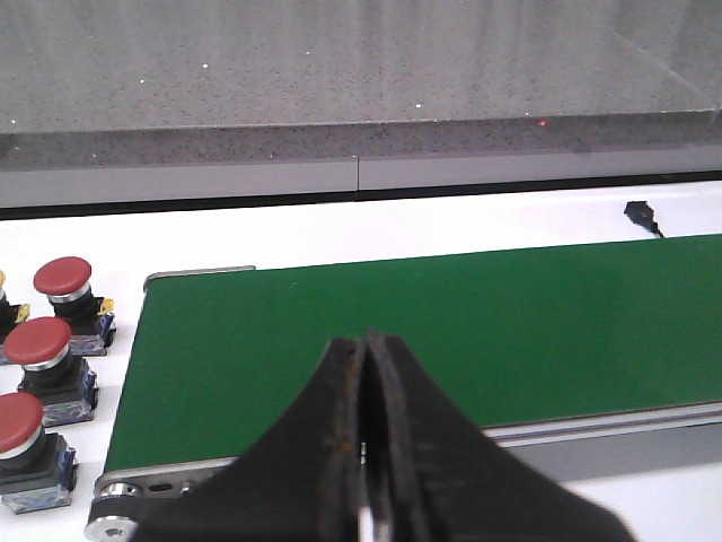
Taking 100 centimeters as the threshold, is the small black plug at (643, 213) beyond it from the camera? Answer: nope
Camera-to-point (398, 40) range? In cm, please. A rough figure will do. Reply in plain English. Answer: Looking through the camera, point (398, 40) is about 72 centimeters away.
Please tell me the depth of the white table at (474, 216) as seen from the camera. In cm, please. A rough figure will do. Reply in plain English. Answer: The z-distance from the camera to the white table at (474, 216) is 58 centimeters.
